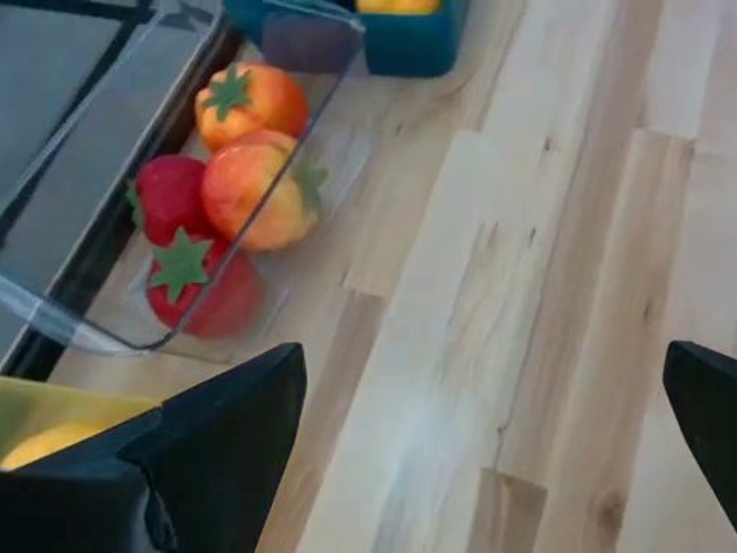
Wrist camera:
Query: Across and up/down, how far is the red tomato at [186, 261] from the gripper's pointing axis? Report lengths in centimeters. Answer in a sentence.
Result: To line the gripper up with the red tomato at [186, 261] in its own frame, it should move 16.4 cm left and 3.6 cm down.
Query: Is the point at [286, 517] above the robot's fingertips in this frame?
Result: No.
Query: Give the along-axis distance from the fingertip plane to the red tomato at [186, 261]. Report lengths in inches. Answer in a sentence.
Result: Moving straight along its axis, the tool tip reaches the level of the red tomato at [186, 261] after 7.5 in.
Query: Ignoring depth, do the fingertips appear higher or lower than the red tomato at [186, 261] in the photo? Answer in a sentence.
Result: In the photo, the fingertips appear lower than the red tomato at [186, 261].
